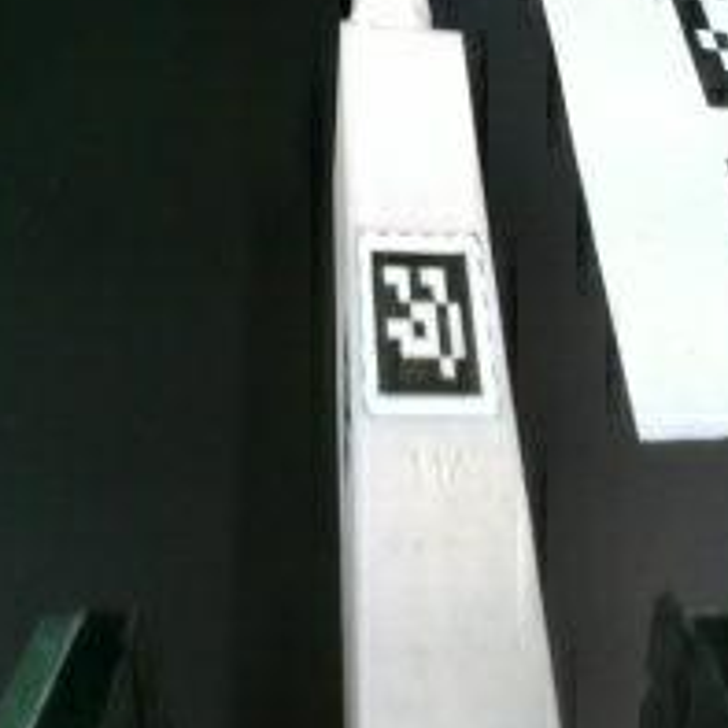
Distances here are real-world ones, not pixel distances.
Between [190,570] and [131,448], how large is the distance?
0.074ft

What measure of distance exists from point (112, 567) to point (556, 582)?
95 millimetres

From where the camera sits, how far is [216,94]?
17.4cm

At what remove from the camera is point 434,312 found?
0.373 feet

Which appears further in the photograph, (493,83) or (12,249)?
(493,83)

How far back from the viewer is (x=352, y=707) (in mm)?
97

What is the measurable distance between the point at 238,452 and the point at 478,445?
0.058 m

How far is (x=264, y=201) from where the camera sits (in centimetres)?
16.1

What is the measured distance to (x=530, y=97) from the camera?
0.187 meters

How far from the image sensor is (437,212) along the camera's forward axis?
0.123 m

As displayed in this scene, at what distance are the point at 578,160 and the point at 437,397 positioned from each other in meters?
0.097

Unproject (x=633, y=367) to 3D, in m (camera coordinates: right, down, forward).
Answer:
(0.071, 0.001, 0.153)

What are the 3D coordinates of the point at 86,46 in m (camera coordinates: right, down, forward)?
(-0.083, -0.054, 0.176)

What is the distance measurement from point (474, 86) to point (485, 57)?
0.41 inches

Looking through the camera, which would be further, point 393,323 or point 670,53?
point 670,53

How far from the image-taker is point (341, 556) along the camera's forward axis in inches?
4.95

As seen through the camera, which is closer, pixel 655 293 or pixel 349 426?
pixel 349 426

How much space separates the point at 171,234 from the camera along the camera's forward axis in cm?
15.4

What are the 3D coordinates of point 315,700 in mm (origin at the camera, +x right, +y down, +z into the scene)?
(-10, 38, 117)

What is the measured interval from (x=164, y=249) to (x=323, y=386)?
47 millimetres

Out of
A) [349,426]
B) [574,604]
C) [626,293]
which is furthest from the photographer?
[626,293]

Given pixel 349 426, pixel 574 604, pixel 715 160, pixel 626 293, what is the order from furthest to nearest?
1. pixel 715 160
2. pixel 626 293
3. pixel 574 604
4. pixel 349 426

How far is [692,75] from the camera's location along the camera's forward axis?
0.199 metres
